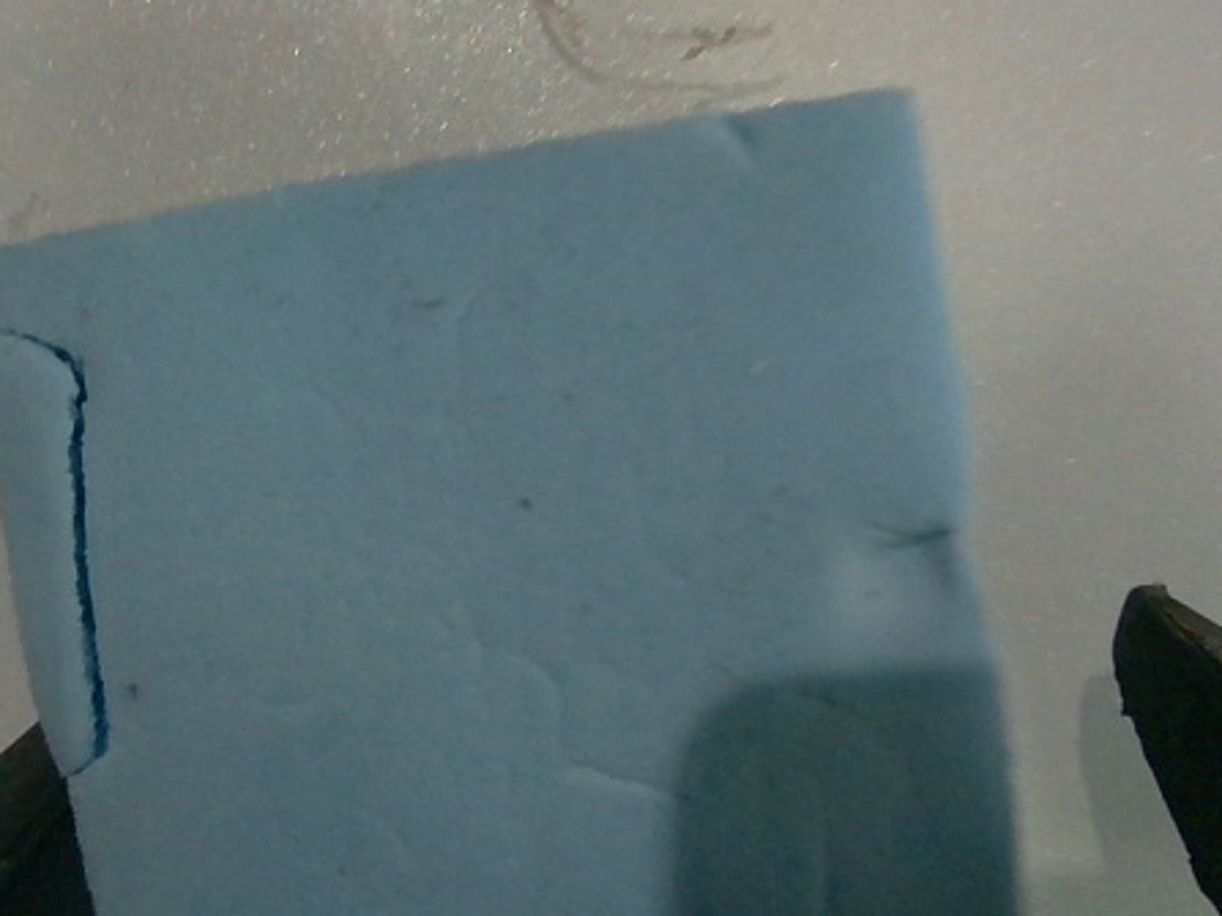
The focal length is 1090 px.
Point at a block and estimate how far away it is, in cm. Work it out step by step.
Location: (496, 616)
Opposite edges: (34, 686), (966, 555)
Size in pixels = sqrt((966 - 34)^2 + (686 - 555)^2) = 941 px
Actual size: about 5.8 cm
Distance from the camera = focal length * actual size / size in pixels = 1090 * 5.8 / 941 = 6.7 cm
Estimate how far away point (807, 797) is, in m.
0.063
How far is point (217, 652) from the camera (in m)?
0.066
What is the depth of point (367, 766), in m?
0.065
